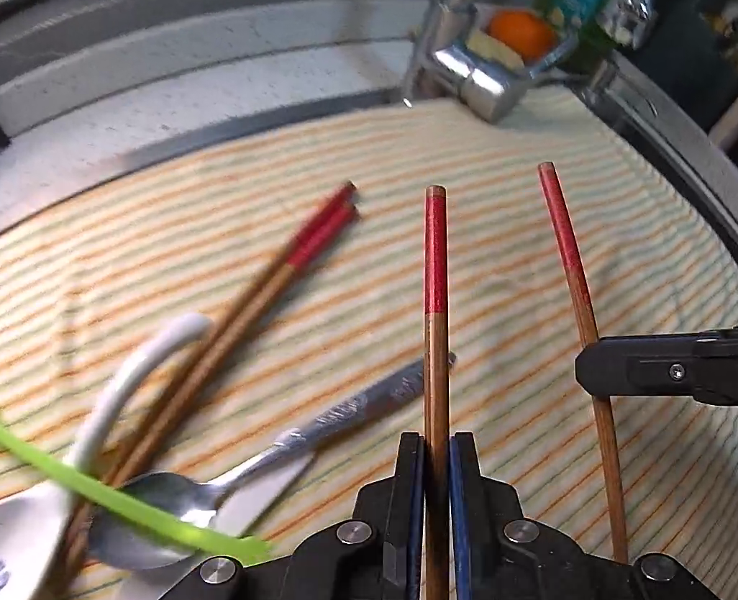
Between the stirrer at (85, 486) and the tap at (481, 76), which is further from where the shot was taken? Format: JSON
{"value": "tap"}
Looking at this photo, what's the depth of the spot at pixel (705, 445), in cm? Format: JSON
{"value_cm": 17.9}
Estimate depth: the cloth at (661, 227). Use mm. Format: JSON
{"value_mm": 271}
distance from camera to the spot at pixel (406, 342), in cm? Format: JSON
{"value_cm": 19.0}
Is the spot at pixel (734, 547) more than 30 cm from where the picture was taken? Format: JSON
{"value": false}
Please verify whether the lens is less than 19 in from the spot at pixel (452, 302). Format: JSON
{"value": true}
